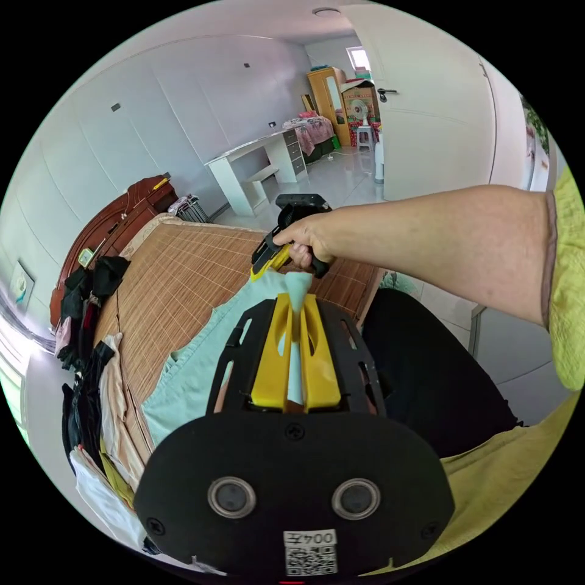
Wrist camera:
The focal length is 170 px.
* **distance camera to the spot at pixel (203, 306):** 2 feet
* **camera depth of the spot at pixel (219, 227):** 3 feet
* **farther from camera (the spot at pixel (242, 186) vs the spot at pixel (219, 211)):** the spot at pixel (219, 211)
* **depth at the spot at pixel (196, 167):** 7 feet
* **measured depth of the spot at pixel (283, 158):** 8 feet
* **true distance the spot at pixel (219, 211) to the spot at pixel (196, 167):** 3 feet
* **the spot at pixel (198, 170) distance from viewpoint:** 8 feet
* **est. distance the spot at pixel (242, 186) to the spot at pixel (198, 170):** 4 feet
